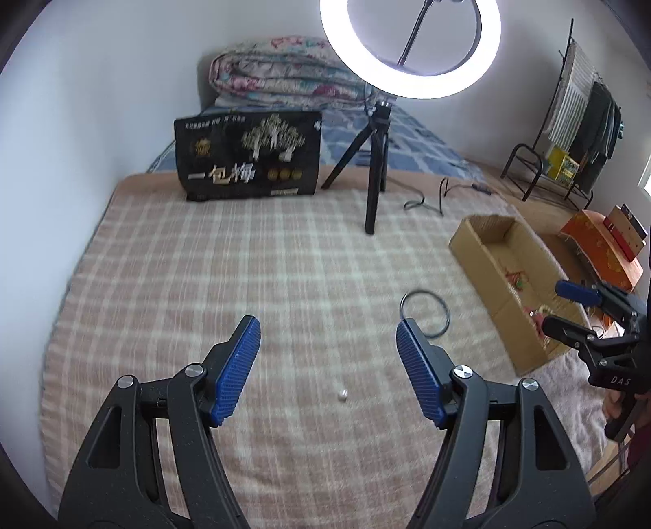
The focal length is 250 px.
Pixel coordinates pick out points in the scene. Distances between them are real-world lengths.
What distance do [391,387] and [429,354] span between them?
6.82 inches

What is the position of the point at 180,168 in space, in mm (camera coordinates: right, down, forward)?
(-231, -140, 331)

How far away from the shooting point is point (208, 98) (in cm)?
88.1

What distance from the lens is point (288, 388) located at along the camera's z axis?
21.4cm

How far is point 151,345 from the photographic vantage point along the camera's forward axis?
0.208 m

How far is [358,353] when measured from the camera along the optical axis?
0.249 meters

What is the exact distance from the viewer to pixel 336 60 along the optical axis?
2.496 feet

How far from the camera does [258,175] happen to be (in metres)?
0.377

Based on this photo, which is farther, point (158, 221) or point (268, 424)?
point (158, 221)

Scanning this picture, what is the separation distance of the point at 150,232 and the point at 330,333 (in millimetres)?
304

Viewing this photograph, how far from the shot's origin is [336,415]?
0.202 meters

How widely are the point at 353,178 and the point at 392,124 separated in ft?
2.043

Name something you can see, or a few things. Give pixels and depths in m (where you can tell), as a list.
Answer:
- dark ring [425, 313]
- small white bead [342, 394]: 0.216 m
- bed [203, 265]: 0.295 m

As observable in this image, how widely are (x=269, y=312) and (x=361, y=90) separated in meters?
1.033

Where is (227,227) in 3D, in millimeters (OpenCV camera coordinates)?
(-146, -44, 349)

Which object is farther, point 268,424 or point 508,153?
point 508,153

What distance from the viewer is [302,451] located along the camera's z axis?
173 mm

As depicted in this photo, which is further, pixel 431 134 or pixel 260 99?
pixel 431 134
